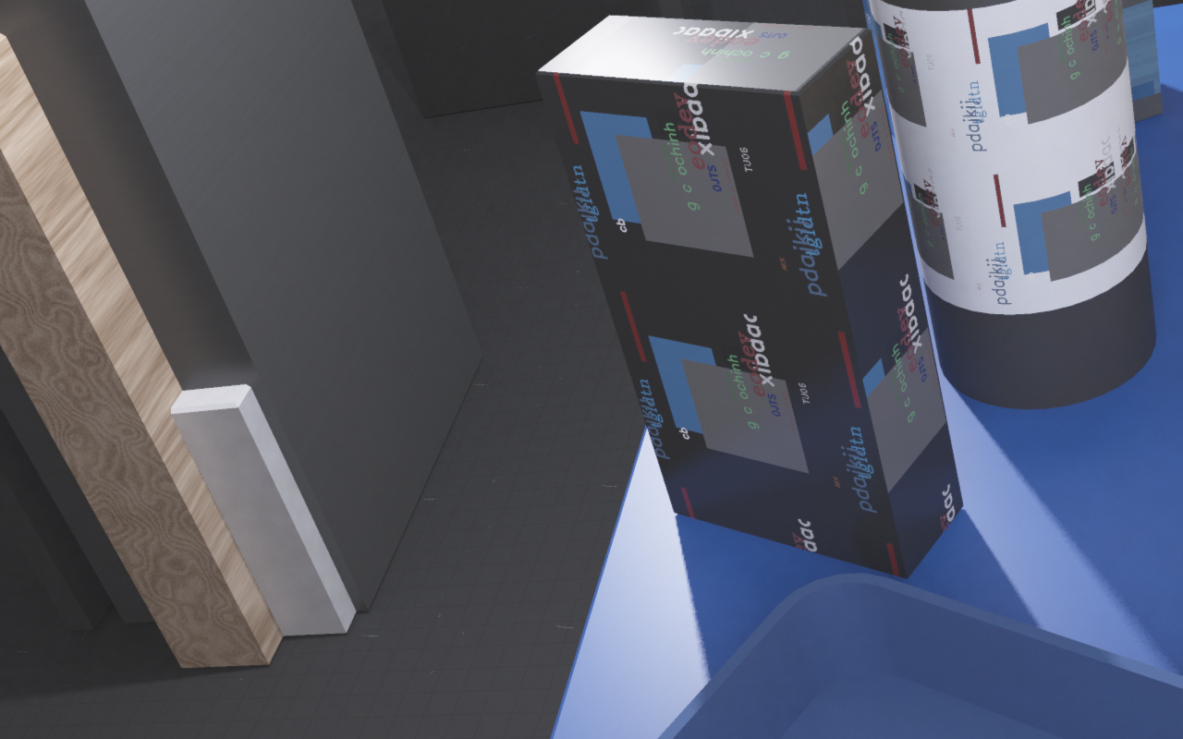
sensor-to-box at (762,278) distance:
48.4 cm.
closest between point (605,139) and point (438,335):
Point (605,139).
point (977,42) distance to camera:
50.3 cm.
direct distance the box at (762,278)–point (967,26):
10.0 cm.
